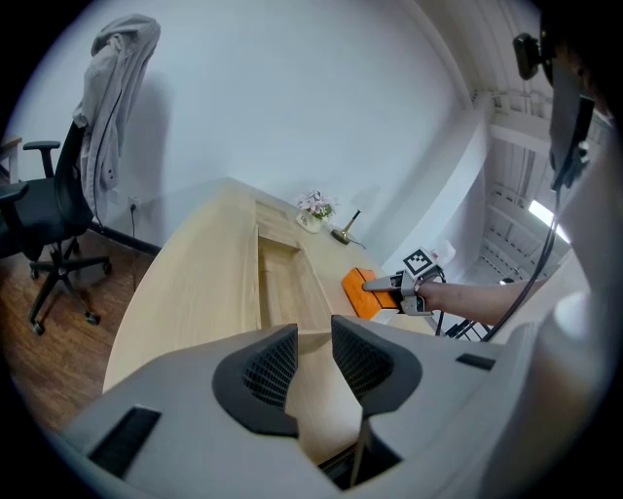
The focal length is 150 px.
The distance from the camera to the container at (281,277) is 32.5cm.
The distance from the camera to the spot at (214,125) is 53.3cm.
The distance from the camera to the pack at (355,291) is 39.9cm.
The distance from the camera to the spot at (194,160) is 59.1cm.
The distance from the camera to the spot at (333,180) is 92.8cm.
The distance from the camera to the spot at (235,205) is 49.1cm.
